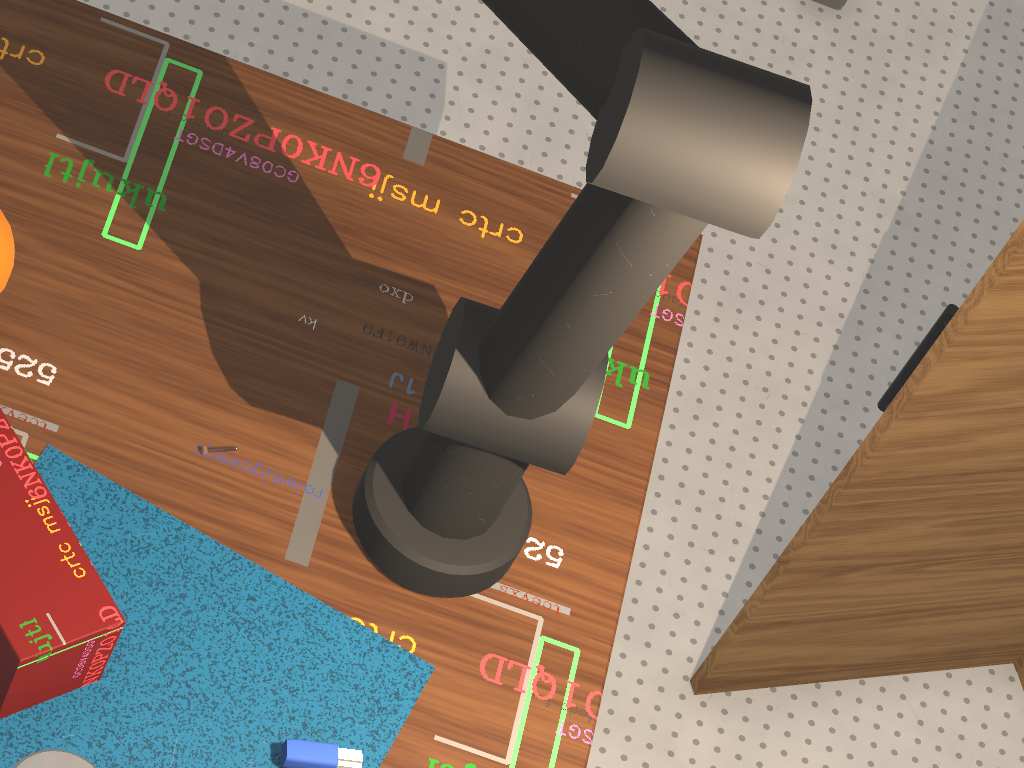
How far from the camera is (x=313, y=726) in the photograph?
6.646 ft

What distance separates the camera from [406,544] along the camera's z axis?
207.5 centimetres

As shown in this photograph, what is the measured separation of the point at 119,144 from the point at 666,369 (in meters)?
0.378

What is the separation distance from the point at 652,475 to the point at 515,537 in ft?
3.287

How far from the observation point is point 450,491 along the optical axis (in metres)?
2.051

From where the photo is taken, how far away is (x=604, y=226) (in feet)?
5.792

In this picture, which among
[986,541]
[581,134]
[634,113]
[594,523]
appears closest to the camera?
[634,113]

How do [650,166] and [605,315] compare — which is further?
[605,315]

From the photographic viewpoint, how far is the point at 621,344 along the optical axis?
2.256 m

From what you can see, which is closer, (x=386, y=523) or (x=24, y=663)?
(x=24, y=663)

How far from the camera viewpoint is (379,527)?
2.079 m

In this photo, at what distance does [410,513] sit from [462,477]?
64 millimetres

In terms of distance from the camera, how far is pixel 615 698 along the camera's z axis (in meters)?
2.953

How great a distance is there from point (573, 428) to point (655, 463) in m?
1.131

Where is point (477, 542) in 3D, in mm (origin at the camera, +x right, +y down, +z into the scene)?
(-21, 95, 2091)

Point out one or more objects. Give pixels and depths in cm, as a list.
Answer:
- plug [318, 755]: 200.0 cm

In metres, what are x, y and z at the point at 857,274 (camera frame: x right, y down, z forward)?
(0.326, -0.103, 3.305)

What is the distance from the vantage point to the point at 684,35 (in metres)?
1.750
